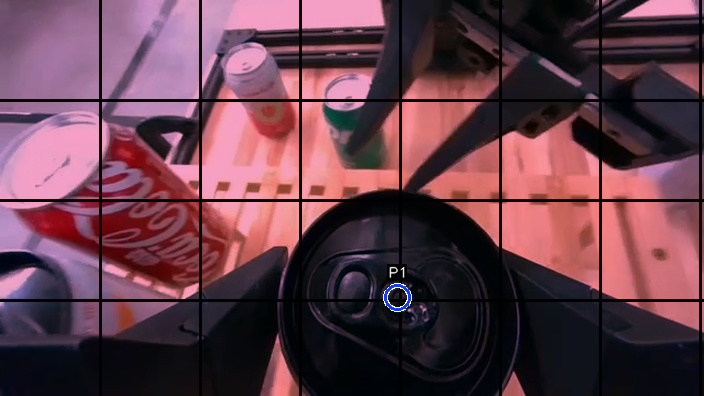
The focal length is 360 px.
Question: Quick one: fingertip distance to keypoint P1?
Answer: About 0.024 m

